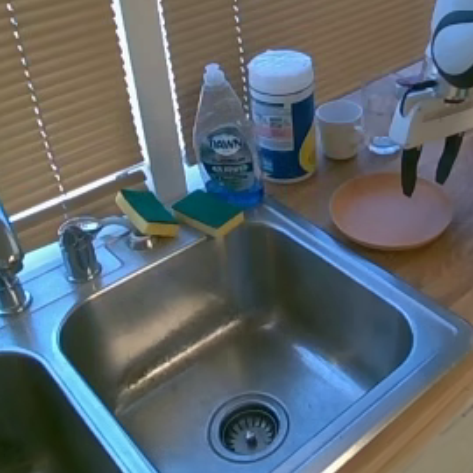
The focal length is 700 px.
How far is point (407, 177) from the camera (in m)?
1.094
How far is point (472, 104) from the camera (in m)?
1.112
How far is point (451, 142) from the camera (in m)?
1.136
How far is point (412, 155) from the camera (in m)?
1.066
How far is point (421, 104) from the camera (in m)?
1.007
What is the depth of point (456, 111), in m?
1.082
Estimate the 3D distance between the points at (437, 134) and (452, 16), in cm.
22.7
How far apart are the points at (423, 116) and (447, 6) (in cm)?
16.1
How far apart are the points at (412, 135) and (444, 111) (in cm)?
7.5
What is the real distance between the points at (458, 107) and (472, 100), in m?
0.035
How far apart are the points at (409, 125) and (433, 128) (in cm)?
6.2
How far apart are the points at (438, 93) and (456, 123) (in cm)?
8.2
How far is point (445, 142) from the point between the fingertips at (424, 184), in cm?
7.6
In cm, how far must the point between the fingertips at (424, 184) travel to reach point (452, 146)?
7.7
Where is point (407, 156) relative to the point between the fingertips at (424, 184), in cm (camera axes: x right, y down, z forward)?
-3.4, -4.7, -6.4
